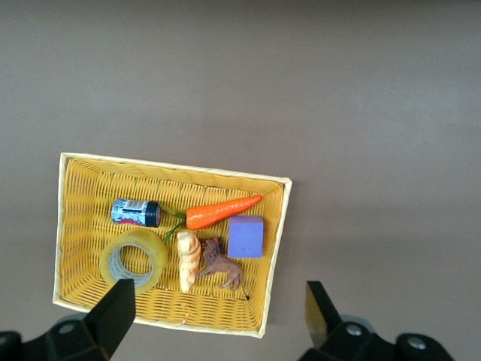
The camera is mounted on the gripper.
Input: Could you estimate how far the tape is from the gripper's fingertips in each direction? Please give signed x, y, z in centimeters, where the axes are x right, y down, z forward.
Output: (-16.7, 4.3, 35.7)
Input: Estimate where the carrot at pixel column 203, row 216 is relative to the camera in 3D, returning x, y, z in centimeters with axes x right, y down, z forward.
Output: (-7.1, 6.2, 52.6)
